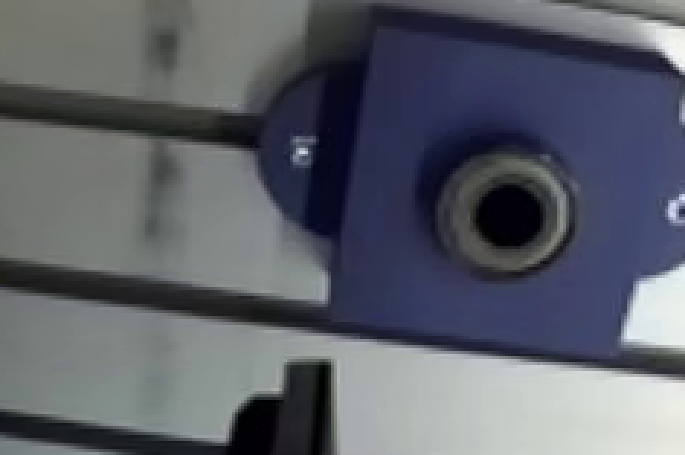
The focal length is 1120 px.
is the silver bearing thinner than 60 millimeters across
Reply YES or NO. Answer: YES.
Tell me how far into the scene the silver bearing sits, measured from the camera. Answer: I'd estimate 262 millimeters.
